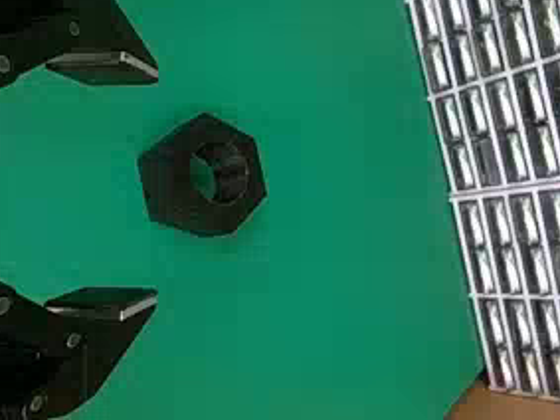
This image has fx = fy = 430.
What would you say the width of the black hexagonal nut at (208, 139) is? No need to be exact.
Close to 9 cm.
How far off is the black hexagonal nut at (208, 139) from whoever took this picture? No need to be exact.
Maybe 34 cm.
